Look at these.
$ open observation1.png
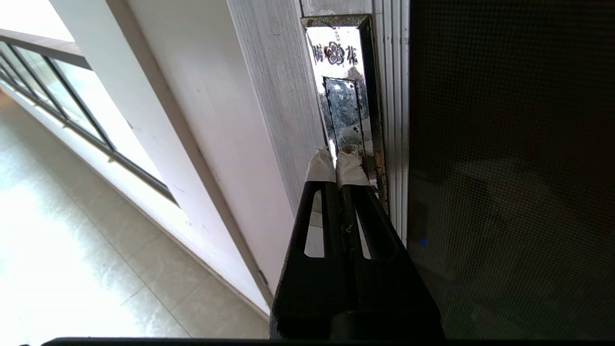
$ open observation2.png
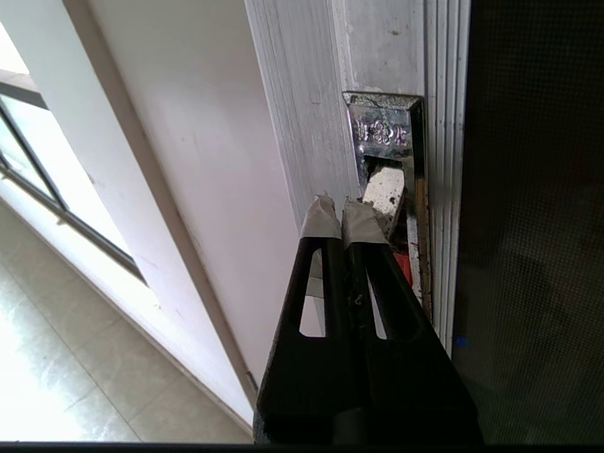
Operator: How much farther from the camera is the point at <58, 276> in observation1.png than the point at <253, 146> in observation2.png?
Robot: 1.46 m.
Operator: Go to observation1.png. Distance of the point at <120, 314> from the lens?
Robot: 1.73 m.
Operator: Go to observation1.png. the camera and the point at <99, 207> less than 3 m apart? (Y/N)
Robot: Y.
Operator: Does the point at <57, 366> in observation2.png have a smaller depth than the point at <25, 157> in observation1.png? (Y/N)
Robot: Y.
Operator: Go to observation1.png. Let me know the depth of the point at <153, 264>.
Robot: 1.92 m.
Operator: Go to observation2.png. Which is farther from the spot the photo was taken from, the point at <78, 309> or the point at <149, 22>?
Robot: The point at <78, 309>.
